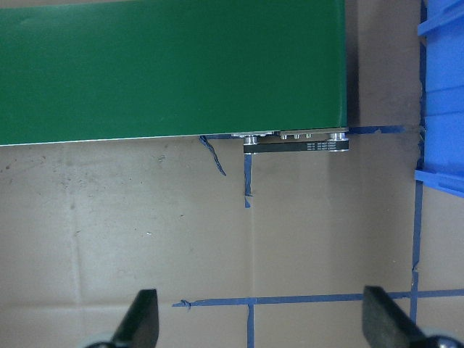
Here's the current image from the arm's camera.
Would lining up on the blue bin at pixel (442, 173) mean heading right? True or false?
true

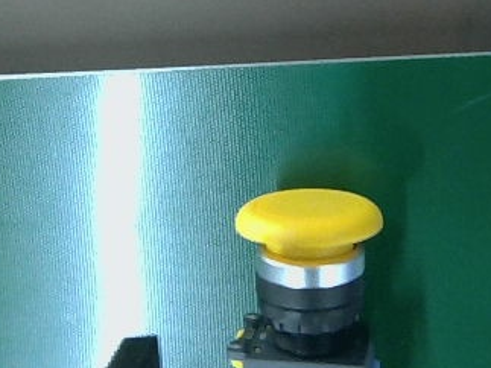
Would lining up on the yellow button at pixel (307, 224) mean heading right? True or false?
false

